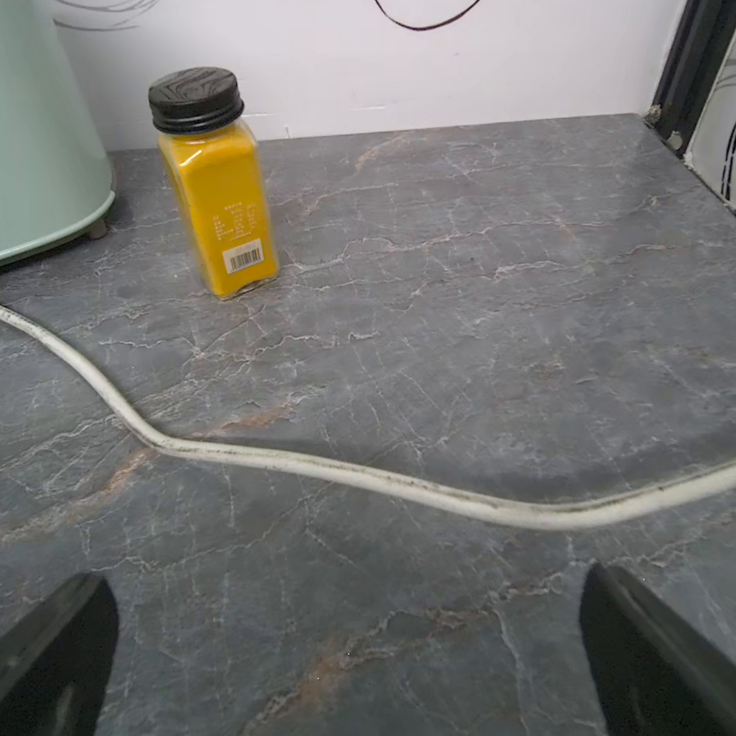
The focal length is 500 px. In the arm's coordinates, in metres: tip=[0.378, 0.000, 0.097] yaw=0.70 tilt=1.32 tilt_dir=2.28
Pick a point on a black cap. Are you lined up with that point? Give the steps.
Black cap: pixel (194, 99)
Spot straight below the gripper: (367, 721)
Offset right in the image ≈ -0.068 m
Offset up in the image ≈ 0.187 m
Image right, in the arm's axes = (cos(yaw), sin(yaw)) = (cos(0.70), sin(0.70)) = (0.765, 0.644)
Image up, in the arm's axes = (-sin(yaw), cos(yaw)) = (-0.644, 0.765)
Move = offset right × image right + offset up × image up = -0.068 × (0.765, 0.644) + 0.187 × (-0.644, 0.765) = (-0.172, 0.099) m
Target = tip + move = (0.378, 0.000) + (-0.172, 0.099) = (0.206, 0.099) m
Distance to move = √((-0.172)² + 0.099²) = 0.198 m
Lined up (within 0.02 m)? 0.198 ≥ 0.02, so no
